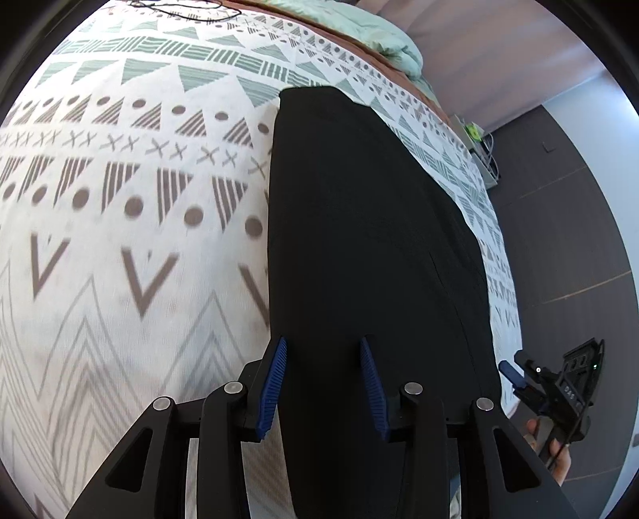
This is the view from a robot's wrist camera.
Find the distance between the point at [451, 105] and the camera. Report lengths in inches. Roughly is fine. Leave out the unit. 43
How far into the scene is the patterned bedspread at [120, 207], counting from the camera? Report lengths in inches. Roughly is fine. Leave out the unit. 4
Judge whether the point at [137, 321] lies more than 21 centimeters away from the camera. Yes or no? no
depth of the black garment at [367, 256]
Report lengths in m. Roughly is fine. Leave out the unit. 0.17
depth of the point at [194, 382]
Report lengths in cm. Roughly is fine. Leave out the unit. 12
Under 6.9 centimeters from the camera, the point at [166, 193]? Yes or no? no
